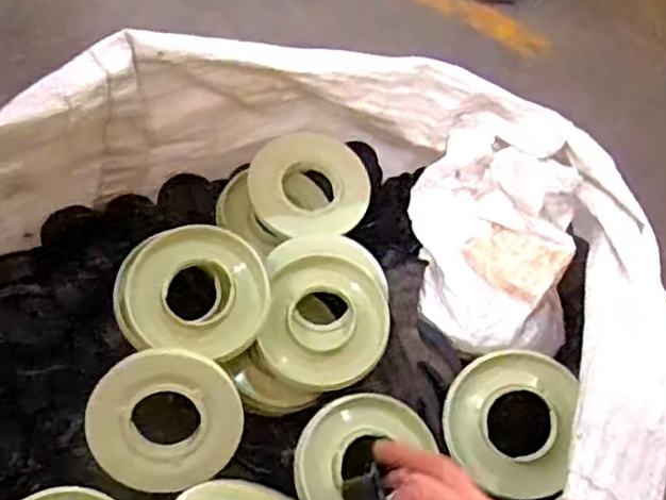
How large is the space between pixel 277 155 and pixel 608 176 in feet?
1.128

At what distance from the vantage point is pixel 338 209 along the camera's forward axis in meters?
0.766

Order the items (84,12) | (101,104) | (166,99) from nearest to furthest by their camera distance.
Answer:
(101,104) → (166,99) → (84,12)

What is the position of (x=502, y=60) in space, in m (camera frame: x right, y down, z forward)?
(0.583, -0.652, 2.385)

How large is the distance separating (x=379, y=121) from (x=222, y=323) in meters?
0.259

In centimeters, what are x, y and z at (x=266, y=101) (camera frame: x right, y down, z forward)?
(-6.6, -14.8, 69.1)

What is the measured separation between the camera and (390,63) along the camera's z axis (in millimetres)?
657

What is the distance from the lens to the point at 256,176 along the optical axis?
759mm

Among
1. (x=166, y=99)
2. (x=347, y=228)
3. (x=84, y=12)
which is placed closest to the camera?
(x=166, y=99)

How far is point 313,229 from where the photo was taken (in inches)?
29.15

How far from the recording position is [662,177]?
203.2cm

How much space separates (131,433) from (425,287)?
305mm

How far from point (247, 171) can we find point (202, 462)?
0.311 meters

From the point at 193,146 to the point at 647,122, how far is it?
1659 millimetres

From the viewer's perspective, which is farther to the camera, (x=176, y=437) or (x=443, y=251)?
(x=443, y=251)

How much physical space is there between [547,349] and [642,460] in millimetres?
206

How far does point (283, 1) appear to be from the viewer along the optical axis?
94.28 inches

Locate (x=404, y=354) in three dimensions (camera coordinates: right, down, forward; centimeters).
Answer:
(6.8, 9.9, 65.4)

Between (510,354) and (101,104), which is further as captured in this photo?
(510,354)

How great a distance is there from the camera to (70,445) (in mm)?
634

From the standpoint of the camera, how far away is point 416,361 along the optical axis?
0.649 m

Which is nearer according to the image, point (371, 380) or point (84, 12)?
point (371, 380)

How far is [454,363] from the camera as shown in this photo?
66.3 centimetres
